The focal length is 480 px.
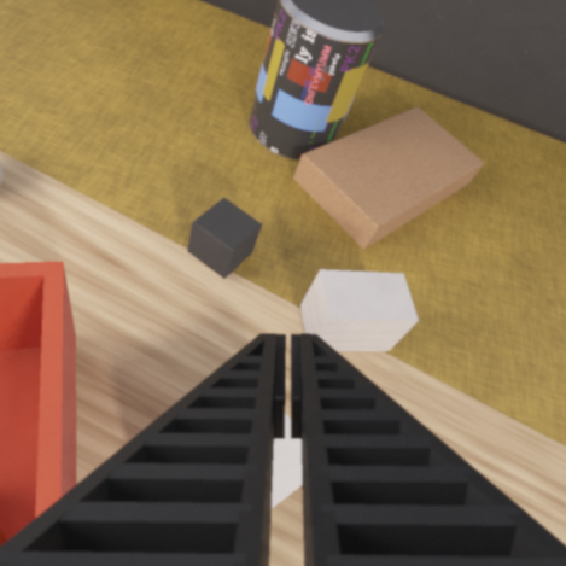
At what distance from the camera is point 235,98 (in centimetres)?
41.9

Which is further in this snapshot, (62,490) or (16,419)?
(16,419)

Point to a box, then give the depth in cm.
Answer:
[386,174], 37.1 cm

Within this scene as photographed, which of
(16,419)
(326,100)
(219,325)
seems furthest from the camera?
(326,100)

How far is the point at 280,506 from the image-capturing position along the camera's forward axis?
243 millimetres

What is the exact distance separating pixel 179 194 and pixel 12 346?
0.484 ft

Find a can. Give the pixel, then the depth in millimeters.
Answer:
[311,65], 322 millimeters

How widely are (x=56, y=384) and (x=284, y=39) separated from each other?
25.8cm

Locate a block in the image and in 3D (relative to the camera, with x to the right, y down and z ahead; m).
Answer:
[359,309], at (0.043, 0.015, 0.274)

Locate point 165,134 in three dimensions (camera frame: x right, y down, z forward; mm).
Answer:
(-90, -114, 371)

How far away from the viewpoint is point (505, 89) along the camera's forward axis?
55.9 cm

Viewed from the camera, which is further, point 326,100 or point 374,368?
point 326,100

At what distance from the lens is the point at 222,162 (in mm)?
370

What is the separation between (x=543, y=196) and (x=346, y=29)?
26.7cm

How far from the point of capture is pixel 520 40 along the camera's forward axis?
0.52 metres

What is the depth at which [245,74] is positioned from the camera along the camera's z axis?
44.2 centimetres

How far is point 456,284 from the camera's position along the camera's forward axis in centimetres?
36.2

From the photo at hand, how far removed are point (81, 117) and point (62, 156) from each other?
1.71 inches

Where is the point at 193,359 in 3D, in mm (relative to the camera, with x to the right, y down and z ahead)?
(-50, 43, 274)

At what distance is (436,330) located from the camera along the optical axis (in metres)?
0.33
